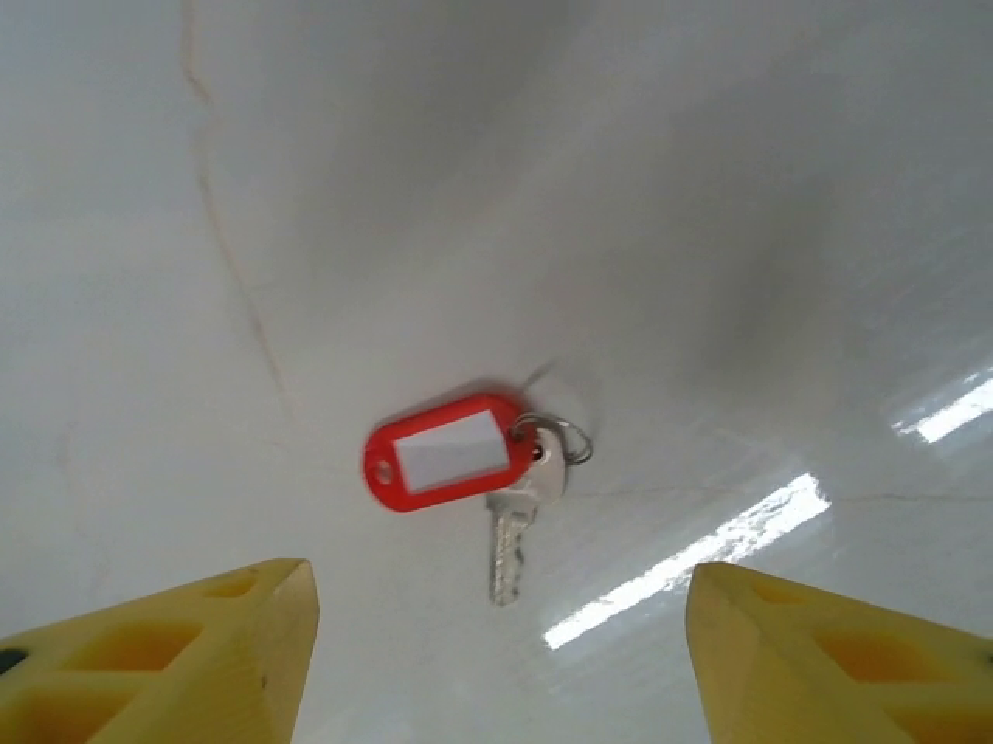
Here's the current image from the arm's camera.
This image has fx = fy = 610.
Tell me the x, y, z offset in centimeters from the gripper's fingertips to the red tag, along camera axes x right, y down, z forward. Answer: (-1.1, -1.5, 5.3)
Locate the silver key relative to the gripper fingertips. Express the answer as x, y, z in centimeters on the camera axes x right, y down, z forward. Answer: (0.3, -0.2, 5.2)
